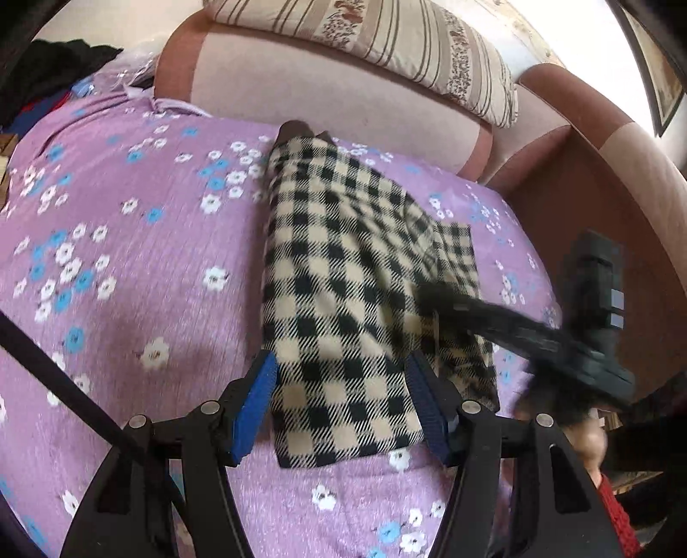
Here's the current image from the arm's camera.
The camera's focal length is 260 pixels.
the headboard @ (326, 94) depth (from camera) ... 0.391 m.
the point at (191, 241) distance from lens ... 0.225 m.
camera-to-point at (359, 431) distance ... 0.147 m.
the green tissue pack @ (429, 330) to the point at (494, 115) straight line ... Green tissue pack not visible.
